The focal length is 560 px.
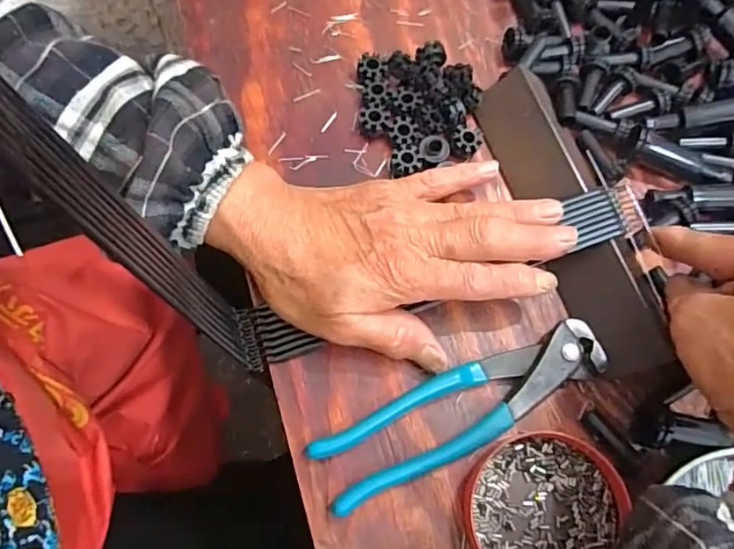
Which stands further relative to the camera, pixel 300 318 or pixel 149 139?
pixel 300 318

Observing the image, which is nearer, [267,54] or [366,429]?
[366,429]

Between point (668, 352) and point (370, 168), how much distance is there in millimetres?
197

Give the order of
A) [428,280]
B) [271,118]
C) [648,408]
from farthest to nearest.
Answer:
1. [271,118]
2. [648,408]
3. [428,280]

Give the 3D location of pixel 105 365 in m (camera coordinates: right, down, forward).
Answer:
(-0.240, 0.084, 0.499)

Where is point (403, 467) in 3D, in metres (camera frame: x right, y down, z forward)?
(0.018, 0.098, 0.277)

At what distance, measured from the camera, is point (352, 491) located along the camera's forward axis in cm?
27.1

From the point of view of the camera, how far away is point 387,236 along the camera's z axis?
0.923 feet

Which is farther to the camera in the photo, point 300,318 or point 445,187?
point 445,187

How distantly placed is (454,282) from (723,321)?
0.376 feet

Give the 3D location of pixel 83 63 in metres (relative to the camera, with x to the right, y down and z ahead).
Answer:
(-0.131, -0.098, 0.257)

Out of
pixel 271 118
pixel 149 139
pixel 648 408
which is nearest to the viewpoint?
pixel 149 139

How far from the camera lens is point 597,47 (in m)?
0.376

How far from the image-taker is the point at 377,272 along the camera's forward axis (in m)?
0.274

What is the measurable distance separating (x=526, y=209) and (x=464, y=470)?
141 millimetres

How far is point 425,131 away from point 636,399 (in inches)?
7.75

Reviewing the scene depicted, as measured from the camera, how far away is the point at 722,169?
14.02 inches

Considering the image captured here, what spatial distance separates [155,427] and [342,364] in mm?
319

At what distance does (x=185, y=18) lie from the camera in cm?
37.0

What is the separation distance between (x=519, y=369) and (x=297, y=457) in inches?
5.03

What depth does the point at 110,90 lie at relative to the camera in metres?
0.257

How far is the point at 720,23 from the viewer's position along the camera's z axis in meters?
0.382

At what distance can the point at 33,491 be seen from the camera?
0.264 m
